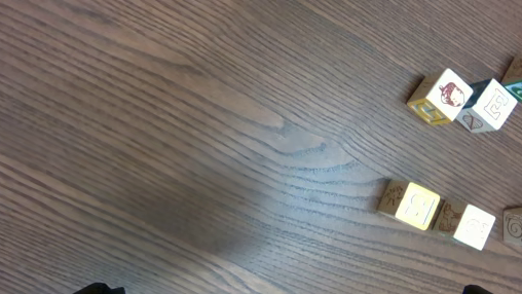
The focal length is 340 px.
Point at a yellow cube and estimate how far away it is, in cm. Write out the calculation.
Location: (410, 201)
Opposite edges: (384, 192), (434, 213)
Size in pixels = √((434 − 384)² + (213 − 192)²) = 54 px
Real size ≈ 4.2 cm
Distance = focal length × real size / size in pixels = 340 × 4.2 / 54 = 26.4 cm
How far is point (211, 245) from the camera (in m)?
0.267
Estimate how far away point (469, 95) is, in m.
0.263
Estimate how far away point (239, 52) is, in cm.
26.1
